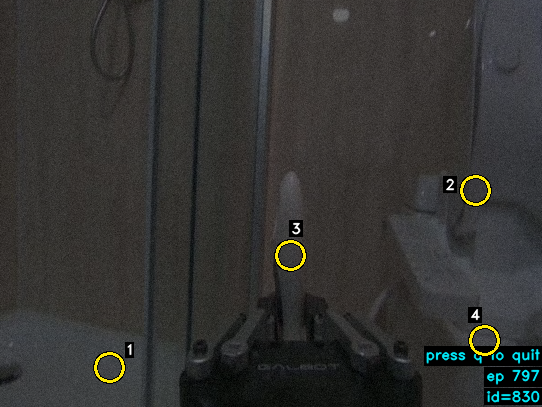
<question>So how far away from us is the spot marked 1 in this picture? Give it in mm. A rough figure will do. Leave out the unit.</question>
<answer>875</answer>
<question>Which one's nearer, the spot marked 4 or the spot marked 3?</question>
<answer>spot marked 3</answer>
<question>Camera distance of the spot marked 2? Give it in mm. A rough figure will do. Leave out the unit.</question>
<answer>458</answer>
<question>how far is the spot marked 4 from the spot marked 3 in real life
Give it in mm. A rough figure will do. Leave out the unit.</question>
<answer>378</answer>
